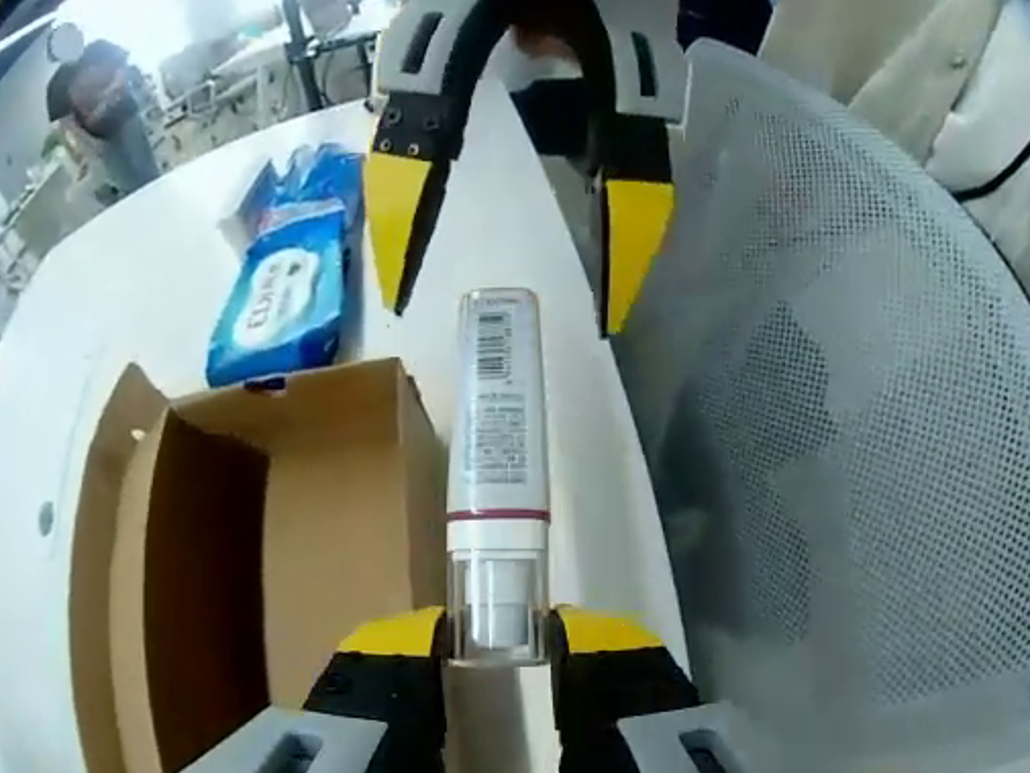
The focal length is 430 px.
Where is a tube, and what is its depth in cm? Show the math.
Pixel: (498, 482)
Edges: (449, 478), (547, 478)
Size in the image = 547 - 449 = 98 px
Actual size ≈ 2.7 cm
Distance = focal length × actual size / size in the image = 430 × 2.7 / 98 = 11.8 cm
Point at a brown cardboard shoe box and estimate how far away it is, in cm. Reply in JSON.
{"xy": [268, 519], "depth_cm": 25.7}
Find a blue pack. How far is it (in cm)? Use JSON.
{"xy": [280, 319], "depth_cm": 29.5}
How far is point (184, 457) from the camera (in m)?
0.21
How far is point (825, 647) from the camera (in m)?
0.15
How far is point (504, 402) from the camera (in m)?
0.13
